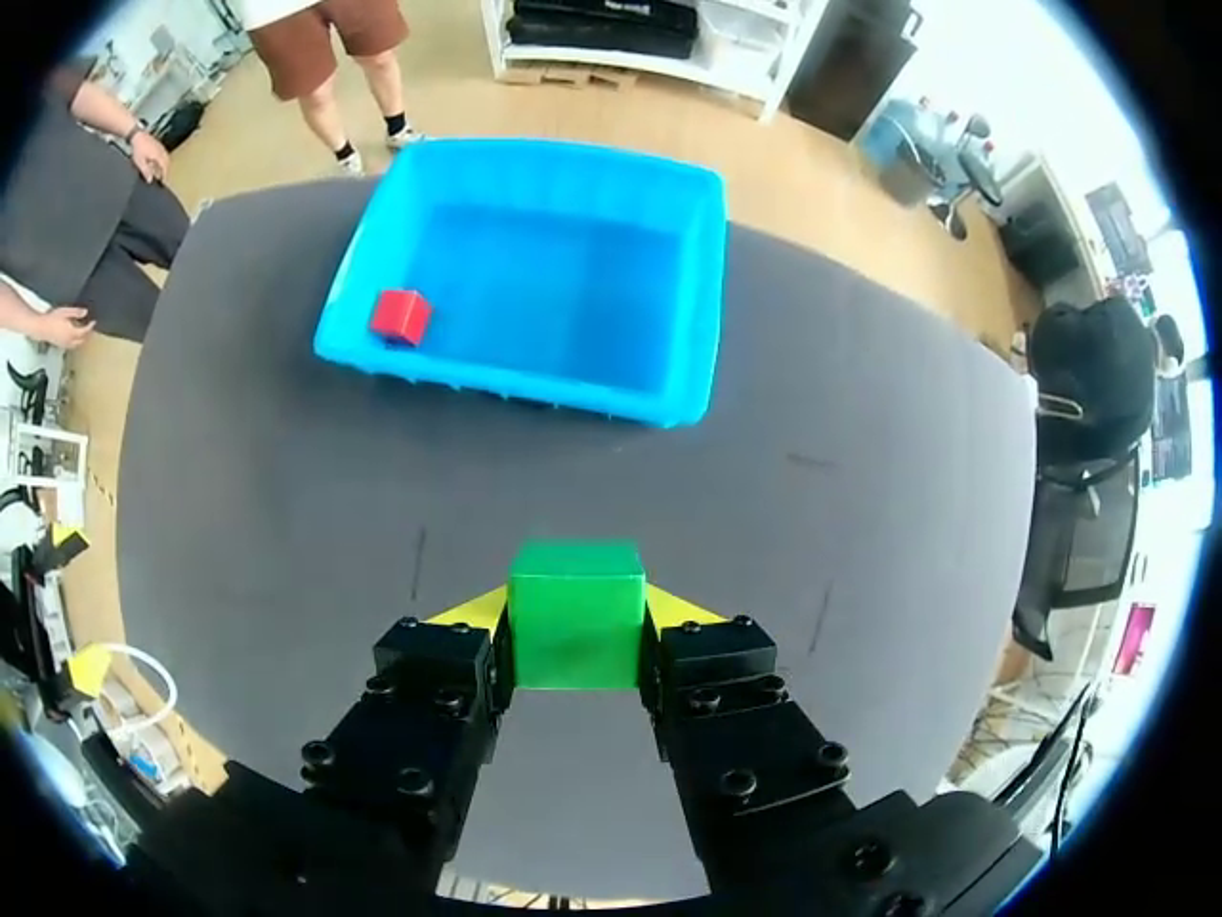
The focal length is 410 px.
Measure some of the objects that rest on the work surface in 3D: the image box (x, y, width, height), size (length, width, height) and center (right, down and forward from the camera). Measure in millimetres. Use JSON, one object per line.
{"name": "blue plastic bin", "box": [315, 139, 411, 287], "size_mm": [230, 176, 73], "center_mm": [-52, -117, 234]}

